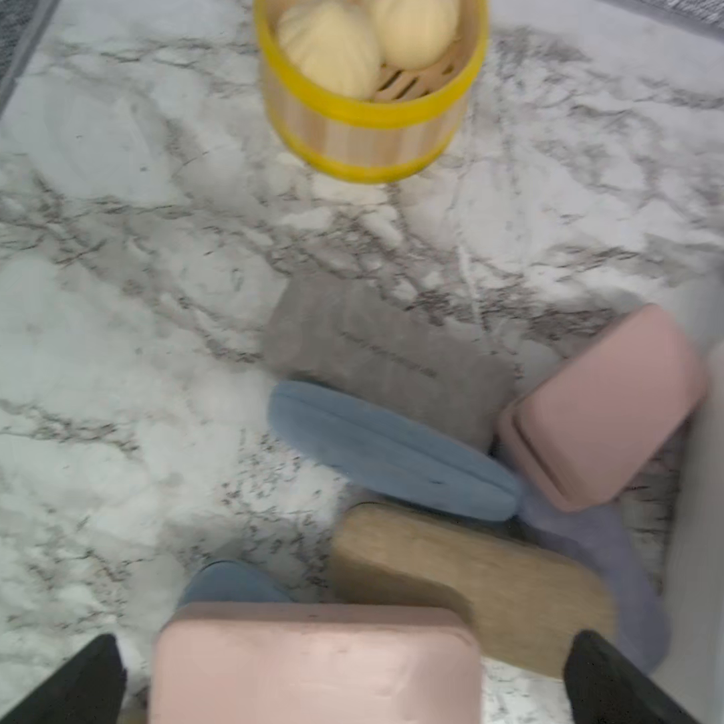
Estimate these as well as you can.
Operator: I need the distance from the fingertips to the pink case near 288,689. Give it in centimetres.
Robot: That's about 14.4cm.
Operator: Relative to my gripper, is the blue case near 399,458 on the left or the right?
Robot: The blue case near 399,458? right.
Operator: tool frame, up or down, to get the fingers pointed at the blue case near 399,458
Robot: Go down.
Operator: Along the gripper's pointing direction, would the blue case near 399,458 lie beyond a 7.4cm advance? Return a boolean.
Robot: true
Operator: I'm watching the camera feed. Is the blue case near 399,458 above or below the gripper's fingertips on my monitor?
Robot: The blue case near 399,458 appears above the gripper's fingertips in the image.
